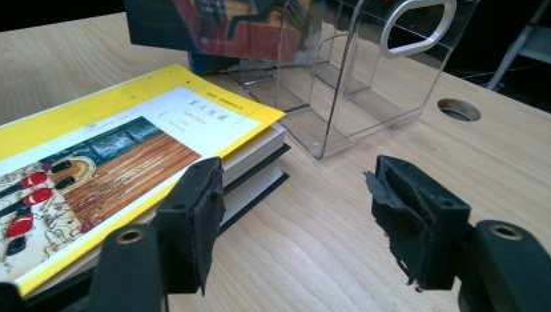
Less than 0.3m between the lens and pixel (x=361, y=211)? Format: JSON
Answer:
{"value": true}
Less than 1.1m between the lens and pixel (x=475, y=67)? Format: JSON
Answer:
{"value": false}
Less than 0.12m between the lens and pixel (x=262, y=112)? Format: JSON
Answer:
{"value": false}
